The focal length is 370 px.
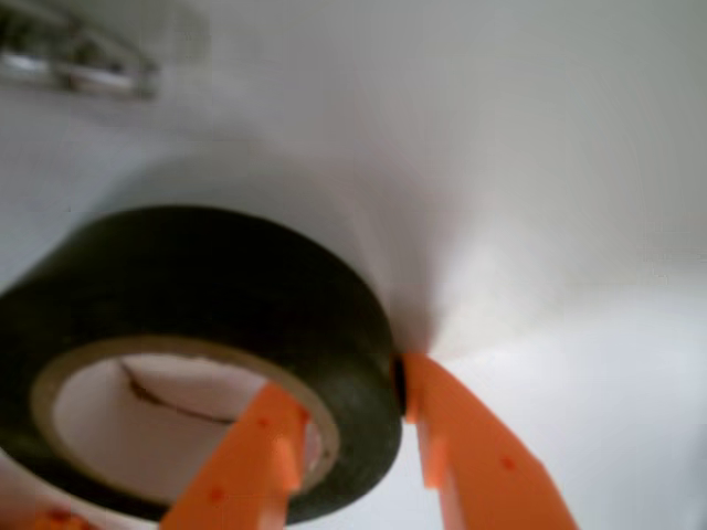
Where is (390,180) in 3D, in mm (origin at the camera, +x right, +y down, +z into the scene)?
(3, -12, 49)

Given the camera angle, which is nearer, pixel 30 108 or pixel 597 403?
pixel 30 108

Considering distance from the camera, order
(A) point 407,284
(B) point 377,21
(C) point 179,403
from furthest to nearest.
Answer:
(C) point 179,403, (A) point 407,284, (B) point 377,21

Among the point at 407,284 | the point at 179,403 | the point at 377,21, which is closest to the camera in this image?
the point at 377,21

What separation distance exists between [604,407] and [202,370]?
80mm

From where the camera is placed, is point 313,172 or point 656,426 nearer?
point 313,172

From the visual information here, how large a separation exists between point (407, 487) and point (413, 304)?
0.215ft

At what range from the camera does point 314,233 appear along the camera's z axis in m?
0.056

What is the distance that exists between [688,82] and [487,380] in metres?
0.054

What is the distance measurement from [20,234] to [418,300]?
2.41 inches

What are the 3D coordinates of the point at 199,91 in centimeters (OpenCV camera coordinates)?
(-1.9, -2.1, 4.4)

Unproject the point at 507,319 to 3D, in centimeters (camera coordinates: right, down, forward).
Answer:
(2.4, 0.8, 6.4)

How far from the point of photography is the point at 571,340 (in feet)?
0.217

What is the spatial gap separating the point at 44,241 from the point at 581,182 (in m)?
0.077

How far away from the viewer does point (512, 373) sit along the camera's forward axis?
0.072m

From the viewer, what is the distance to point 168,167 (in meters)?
0.050

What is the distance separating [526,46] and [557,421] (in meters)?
0.072

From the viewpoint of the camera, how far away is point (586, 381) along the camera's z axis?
7.2 cm

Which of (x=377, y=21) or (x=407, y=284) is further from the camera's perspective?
(x=407, y=284)

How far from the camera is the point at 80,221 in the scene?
5.5 cm

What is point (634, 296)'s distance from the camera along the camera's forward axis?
0.060 metres

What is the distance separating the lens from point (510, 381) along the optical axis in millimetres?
73

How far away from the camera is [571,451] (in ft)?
0.281
